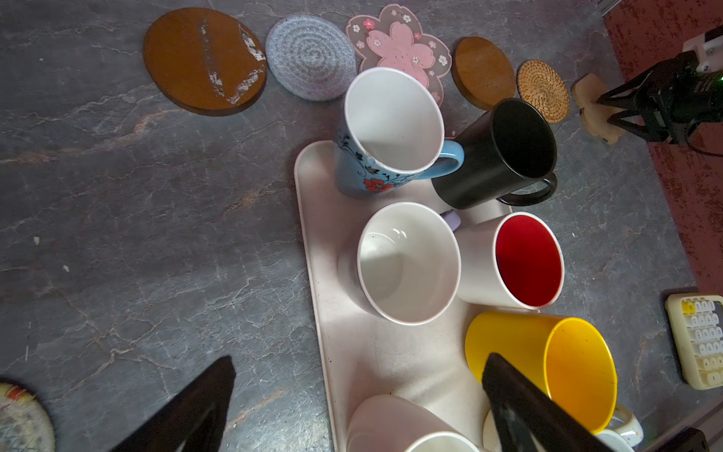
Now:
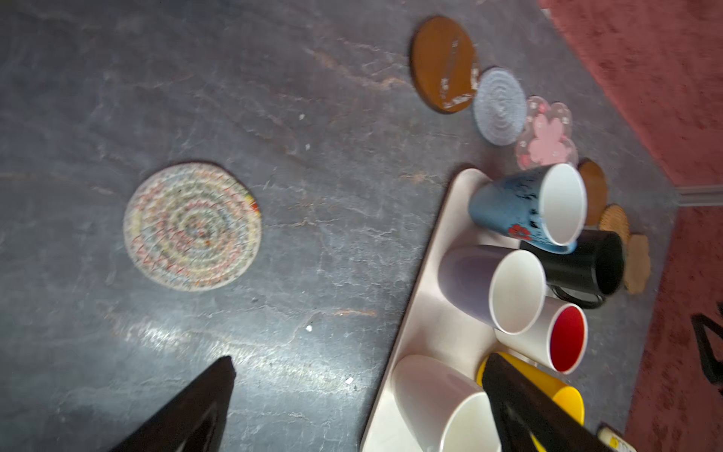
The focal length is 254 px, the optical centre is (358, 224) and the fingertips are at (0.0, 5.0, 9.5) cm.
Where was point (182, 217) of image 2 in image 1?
out of view
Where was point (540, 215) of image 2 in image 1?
[366, 155]
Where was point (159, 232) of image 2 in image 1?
out of view
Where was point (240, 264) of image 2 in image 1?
out of view
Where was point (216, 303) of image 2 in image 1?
out of view
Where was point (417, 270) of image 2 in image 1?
[311, 301]
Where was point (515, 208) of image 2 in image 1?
[351, 163]
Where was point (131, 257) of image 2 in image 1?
out of view
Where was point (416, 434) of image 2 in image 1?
out of view
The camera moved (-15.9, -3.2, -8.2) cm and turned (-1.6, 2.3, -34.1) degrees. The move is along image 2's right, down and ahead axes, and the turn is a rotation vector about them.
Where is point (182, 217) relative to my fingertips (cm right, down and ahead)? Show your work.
Same point in image 1: out of view, so can't triangulate
Depth by eye ≈ 22.3 cm
Right of the camera = (x - centre x) × depth / focal length = (182 - 358) × 22.3 / 254 = -15.5 cm
Down from the camera = (y - centre y) × depth / focal length = (217 - 224) × 22.3 / 254 = -0.6 cm
Offset = (right, down, depth) - fingertips = (-15.5, -0.6, 22.3) - (0.0, 5.0, 9.5) = (-15.5, -5.6, 12.8) cm
Would the fingertips close on that exact spot? no
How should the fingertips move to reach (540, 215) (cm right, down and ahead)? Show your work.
Same point in image 1: (366, 155)
Lens distortion: small
With the camera's turn undone = (366, 155) rotated by (1.6, -2.3, 34.1) degrees = (396, 162)
Shift in x = 396 - 540 = -144 px
Pixels from centre = 396 - 358 = 38 px
Depth = (focal length × move right - pixels from centre × move ahead) / shift = (254 × (-15.9) - 38 × (-8.2)) / (-144) = (-4038.6 - (-311.6)) / (-144) = -3727 / (-144) = 25.9 cm
Right of the camera = (x - centre x) × depth / focal length = (540 - 358) × 25.9 / 254 = 18.6 cm
Down from the camera = (y - centre y) × depth / focal length = (215 - 224) × 25.9 / 254 = -0.9 cm
Offset = (right, down, depth) - fingertips = (18.6, -0.9, 25.9) - (0.0, 5.0, 9.5) = (18.6, -5.9, 16.4) cm
Would the fingertips close on that exact spot? no
